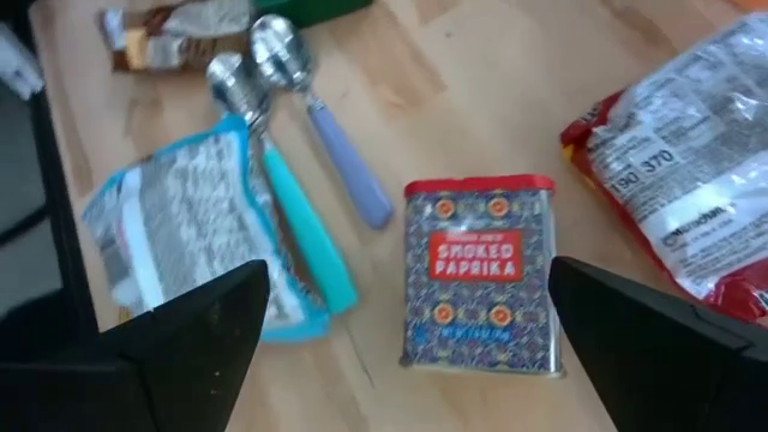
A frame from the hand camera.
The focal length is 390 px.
> Would pulling the red-edged snack packet at <665, 148> toward the lavender utensil handle at <369, 197> mean dragging it to the right in the image?
A: yes B: no
B
> Moving the red-edged snack packet at <665, 148> only sideways to close the gap with the teal utensil handle at <318, 247>, does it go left or right?
A: right B: left
B
